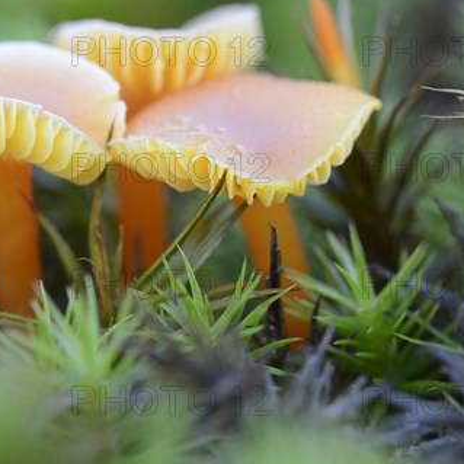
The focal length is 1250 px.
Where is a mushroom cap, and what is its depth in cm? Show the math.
Position in the image: (248, 134)
Opposite edges: (111, 149), (367, 120)
Size in the image = √((367 − 111)² + (149 − 120)²) = 258 px
Physical size ≈ 2.6 cm
Depth = focal length × physical size ÷ size in the image = 1250 × 2.6 ÷ 258 = 12.6 cm
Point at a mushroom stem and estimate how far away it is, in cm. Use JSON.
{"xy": [6, 229], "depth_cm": 13.4}
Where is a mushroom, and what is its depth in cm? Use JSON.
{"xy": [5, 141], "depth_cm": 12.5}
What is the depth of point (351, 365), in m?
0.12
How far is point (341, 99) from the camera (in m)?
0.13
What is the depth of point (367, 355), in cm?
11.9
